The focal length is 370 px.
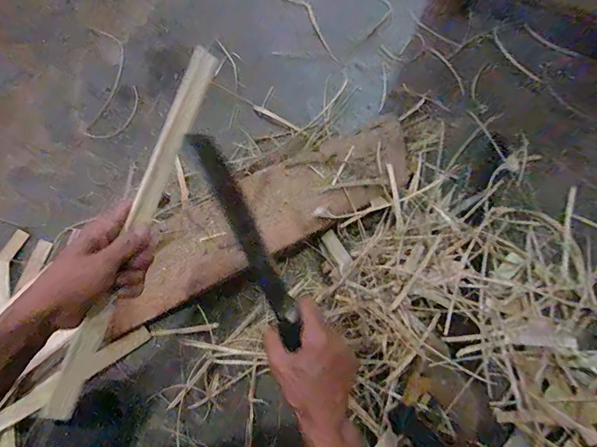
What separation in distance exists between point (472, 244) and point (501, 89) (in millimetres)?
335

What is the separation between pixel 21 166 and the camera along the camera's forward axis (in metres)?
0.59

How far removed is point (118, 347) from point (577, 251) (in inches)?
27.73

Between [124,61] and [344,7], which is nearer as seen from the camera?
[124,61]

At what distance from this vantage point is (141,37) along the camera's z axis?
26.96 inches

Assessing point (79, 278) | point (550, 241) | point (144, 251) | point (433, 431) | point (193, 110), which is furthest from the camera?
point (550, 241)

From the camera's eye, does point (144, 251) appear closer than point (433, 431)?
Yes

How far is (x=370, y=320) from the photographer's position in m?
0.53

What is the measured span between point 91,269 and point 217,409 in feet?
0.99

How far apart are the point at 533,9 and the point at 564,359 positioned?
577 mm

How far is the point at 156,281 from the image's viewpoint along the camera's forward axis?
0.51m

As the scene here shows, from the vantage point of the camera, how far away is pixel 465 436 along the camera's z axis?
0.52 metres

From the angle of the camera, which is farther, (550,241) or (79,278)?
(550,241)

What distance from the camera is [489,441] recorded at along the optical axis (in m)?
0.52

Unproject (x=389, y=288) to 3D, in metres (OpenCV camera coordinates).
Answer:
(0.122, 0.091, 0.528)

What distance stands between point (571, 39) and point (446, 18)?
20.4cm

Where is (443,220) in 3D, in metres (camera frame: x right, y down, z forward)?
(0.209, -0.004, 0.570)

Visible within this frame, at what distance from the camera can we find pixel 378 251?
21.48 inches

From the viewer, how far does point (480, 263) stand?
54.8 centimetres

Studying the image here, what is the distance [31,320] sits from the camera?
0.29m

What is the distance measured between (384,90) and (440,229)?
28.4 centimetres

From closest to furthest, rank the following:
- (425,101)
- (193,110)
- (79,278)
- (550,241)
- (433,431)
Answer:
1. (79,278)
2. (193,110)
3. (433,431)
4. (550,241)
5. (425,101)

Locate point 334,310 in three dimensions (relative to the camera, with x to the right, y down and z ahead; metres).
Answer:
(0.050, 0.128, 0.544)
